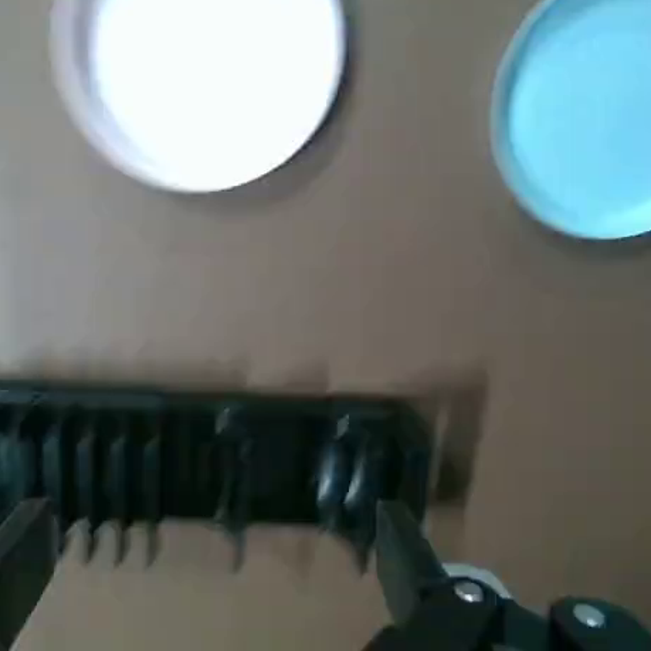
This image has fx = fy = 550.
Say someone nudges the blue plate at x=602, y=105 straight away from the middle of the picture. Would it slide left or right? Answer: right
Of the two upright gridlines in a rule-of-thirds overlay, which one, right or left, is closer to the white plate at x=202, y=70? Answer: left
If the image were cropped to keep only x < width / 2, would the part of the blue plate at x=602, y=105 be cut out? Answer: yes
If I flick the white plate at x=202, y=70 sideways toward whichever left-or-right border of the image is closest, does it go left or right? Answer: left
